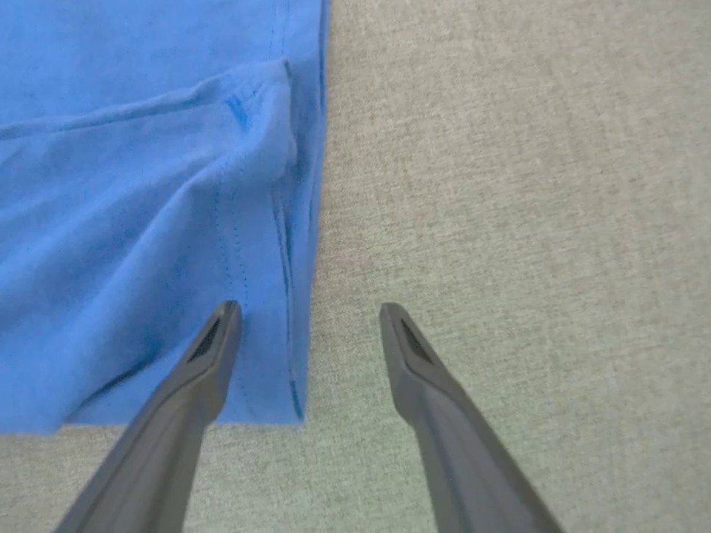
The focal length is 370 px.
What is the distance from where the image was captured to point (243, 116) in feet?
0.367

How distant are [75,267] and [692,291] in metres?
0.202

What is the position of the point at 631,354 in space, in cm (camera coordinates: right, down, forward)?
(9.0, 2.9, 13.0)

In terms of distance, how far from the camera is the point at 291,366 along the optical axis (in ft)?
0.360

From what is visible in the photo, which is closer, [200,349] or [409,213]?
[200,349]

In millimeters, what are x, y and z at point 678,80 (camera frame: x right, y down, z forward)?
(122, -70, 146)

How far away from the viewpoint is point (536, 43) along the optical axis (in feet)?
0.461

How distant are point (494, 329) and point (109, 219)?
12.6 centimetres

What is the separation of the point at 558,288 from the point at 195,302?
117 mm

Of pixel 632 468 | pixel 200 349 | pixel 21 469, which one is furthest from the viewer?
pixel 632 468

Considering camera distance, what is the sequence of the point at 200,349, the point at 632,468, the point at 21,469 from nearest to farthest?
1. the point at 200,349
2. the point at 21,469
3. the point at 632,468

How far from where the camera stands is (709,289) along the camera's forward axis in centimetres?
13.5

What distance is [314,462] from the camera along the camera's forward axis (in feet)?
0.377

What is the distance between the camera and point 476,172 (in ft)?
0.424

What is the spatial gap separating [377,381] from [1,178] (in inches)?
5.45

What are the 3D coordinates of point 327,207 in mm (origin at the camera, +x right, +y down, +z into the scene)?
(-10, -20, 122)

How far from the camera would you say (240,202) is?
0.105m

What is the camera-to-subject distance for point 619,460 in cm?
12.8

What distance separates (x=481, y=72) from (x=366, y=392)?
0.390 feet

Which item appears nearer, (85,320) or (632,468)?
(85,320)

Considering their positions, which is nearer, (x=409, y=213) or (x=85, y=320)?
(x=85, y=320)

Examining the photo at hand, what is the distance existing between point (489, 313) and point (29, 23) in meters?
0.195

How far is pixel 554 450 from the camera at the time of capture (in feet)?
0.409
